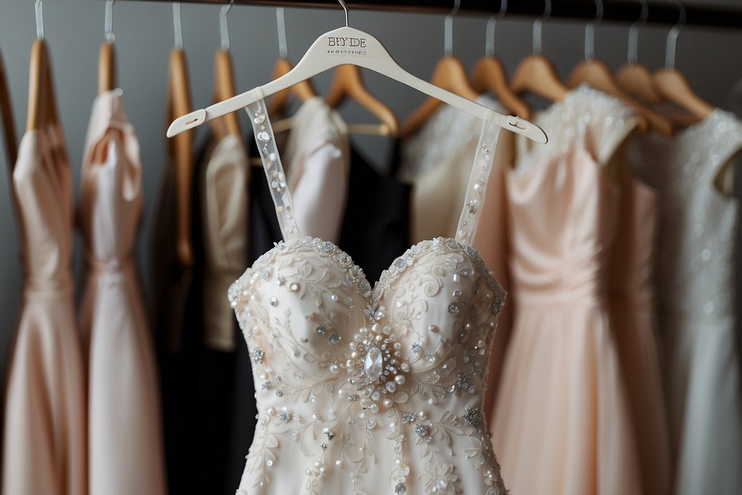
Prompt: camera distance: the white wooden hanger at x=351, y=54 less than point x=171, y=12? Reply YES or NO.
Response: YES

Prompt: Is point x=555, y=139 or is point x=415, y=280 the farther one from the camera?
Response: Point x=555, y=139

Prompt: Work out how far the clear dress strap at x=272, y=170 is from the camera's viewpoint. (in feet)
Response: Approximately 4.6 ft

Prompt: At what distance from the camera does point x=303, y=351 appear (feet)?
Response: Approximately 4.4 ft

Prompt: Please determine how far apart point x=415, y=280 and the clear dress strap at x=272, y=170 are. (in feet)
Response: Approximately 0.7 ft

